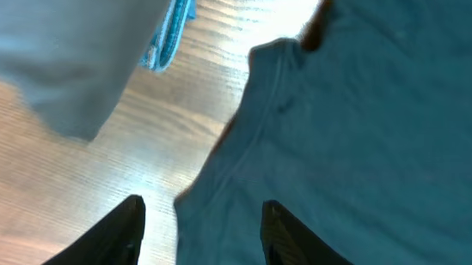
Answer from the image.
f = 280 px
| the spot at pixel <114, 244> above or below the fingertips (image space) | Below |
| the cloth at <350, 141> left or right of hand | Right |
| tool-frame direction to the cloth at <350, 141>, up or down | Down |
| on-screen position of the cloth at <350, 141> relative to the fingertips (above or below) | Above |
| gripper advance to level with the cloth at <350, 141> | 0.120 m |
